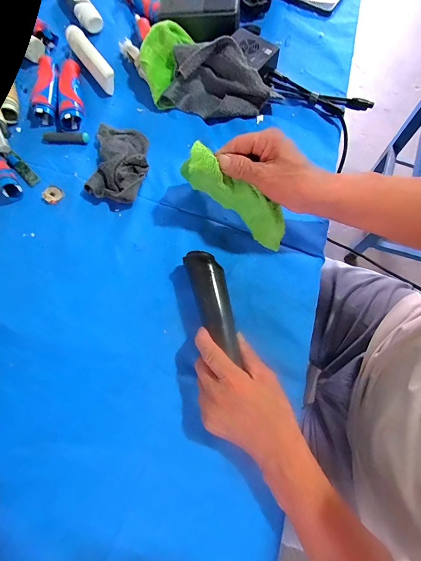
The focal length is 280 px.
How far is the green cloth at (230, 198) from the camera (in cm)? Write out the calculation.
Edges: (187, 158), (283, 236)
Physical size ≈ 14.8 cm
Size in the image = sqrt((283 - 187)^2 + (236 - 158)^2) = 124 px
Depth = focal length * physical size / size in the image = 280 * 14.8 / 124 = 33.4 cm
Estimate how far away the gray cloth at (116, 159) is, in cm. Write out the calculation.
Edges: (131, 129), (114, 202)
Physical size ≈ 10.6 cm
Size in the image = sqrt((131 - 114)^2 + (202 - 129)^2) = 75 px
Depth = focal length * physical size / size in the image = 280 * 10.6 / 75 = 39.6 cm
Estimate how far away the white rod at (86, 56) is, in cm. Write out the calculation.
Edges: (65, 28), (114, 90)
Physical size ≈ 12.6 cm
Size in the image = sqrt((114 - 65)^2 + (90 - 28)^2) = 79 px
Depth = focal length * physical size / size in the image = 280 * 12.6 / 79 = 44.7 cm
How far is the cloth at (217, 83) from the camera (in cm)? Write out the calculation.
Edges: (162, 95), (275, 95)
Physical size ≈ 16.8 cm
Size in the image = 275 - 162 = 113 px
Depth = focal length * physical size / size in the image = 280 * 16.8 / 113 = 41.6 cm
